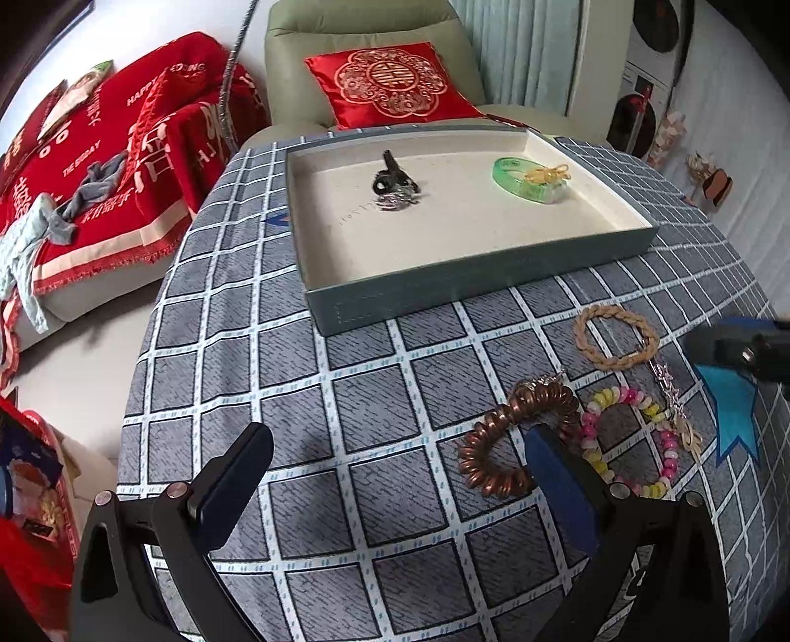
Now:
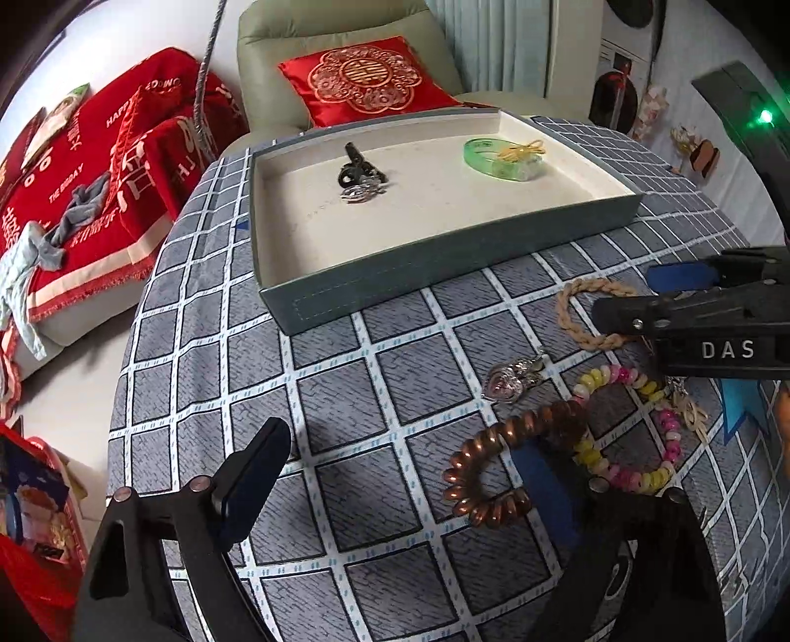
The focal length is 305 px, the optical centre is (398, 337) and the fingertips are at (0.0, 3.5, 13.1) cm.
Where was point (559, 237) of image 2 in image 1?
[579, 263]
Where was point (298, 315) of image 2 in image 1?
[338, 318]
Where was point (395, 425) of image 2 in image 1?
[427, 429]
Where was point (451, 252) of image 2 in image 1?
[482, 270]
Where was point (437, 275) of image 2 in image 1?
[468, 291]
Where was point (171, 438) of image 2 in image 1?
[194, 429]
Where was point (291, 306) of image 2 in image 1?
[331, 309]
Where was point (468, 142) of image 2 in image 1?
[498, 161]
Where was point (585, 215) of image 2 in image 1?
[605, 243]
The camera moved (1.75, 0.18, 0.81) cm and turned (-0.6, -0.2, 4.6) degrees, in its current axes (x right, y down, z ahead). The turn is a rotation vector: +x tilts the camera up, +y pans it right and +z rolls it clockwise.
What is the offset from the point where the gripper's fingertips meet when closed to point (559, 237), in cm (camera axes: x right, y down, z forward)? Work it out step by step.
Same point in image 1: (579, 263)
Lens distortion: too large to triangulate
Depth by eye ≈ 17.3 cm
Right of the camera ≈ 10.6 cm
Down from the camera ≈ -6.6 cm
From the fingertips = (right, down, depth) - fingertips = (10.6, -6.6, 17.3) - (0.0, 3.5, 13.1) = (10.6, -10.1, 4.2) cm
Between the fingers? no
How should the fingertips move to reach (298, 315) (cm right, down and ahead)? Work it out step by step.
Same point in image 1: (338, 318)
Lens distortion: small
Corrected for the turn = (338, 318) rotated by (0.6, 0.2, -4.6) degrees = (338, 320)
Parallax in x = 338 - 298 = 40 px
Pixels from centre = 338 - 398 = -60 px
Depth = (focal length * move right - pixels from centre * move ahead) / parallax = (305 * 1.75 - (-60) * 0.81) / 40 = (533.75 - (-48.6)) / 40 = 582.35 / 40 = 14.6 cm
Right of the camera ≈ -5.0 cm
Down from the camera ≈ -1.1 cm
From the fingertips = (right, down, depth) - fingertips = (-5.0, -1.1, 14.6) - (0.0, 3.5, 13.1) = (-5.0, -4.6, 1.5) cm
Between the fingers? no
